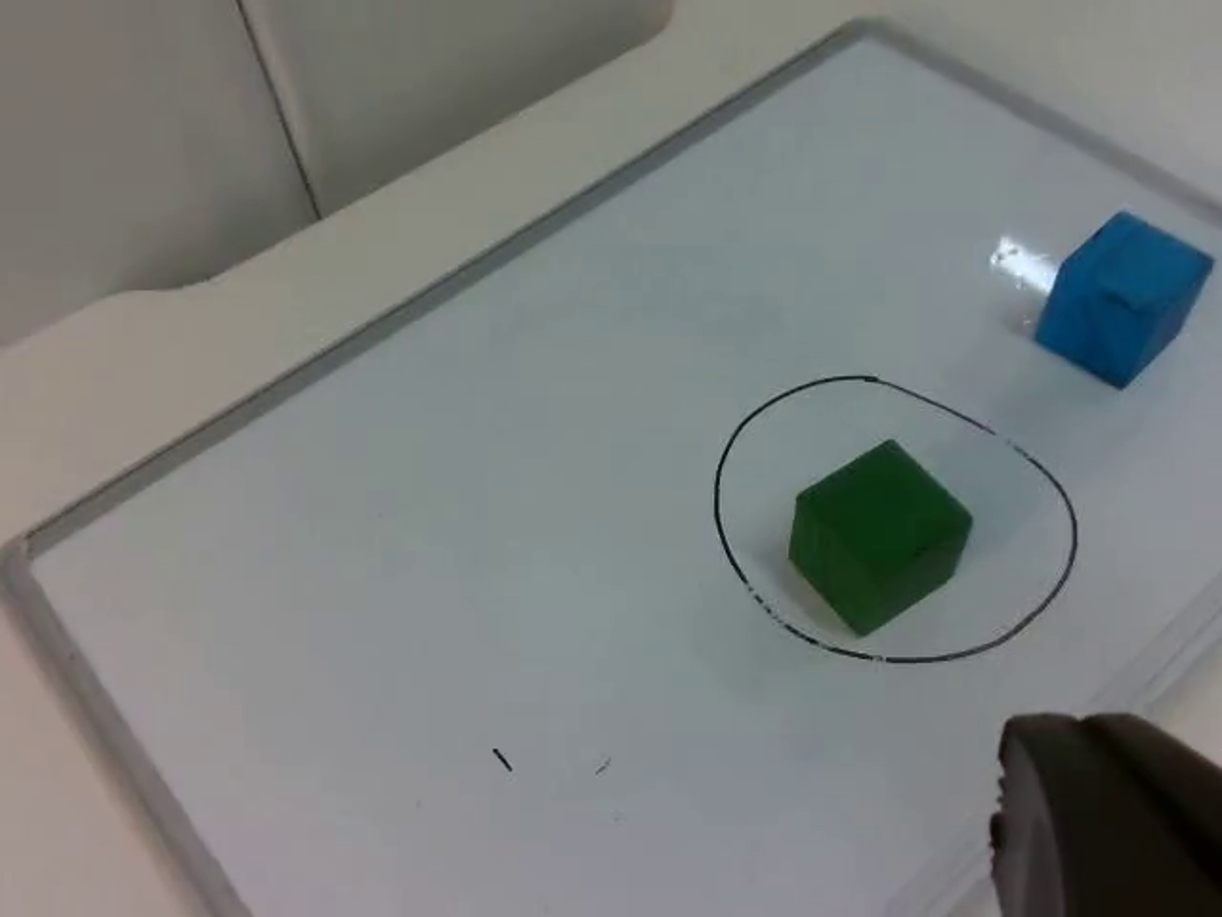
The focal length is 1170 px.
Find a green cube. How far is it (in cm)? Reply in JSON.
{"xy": [881, 532], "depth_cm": 45.6}
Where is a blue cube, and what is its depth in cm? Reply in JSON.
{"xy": [1121, 298], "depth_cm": 52.2}
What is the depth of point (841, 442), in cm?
54.8
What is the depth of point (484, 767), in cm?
46.5
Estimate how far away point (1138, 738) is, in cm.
11.1
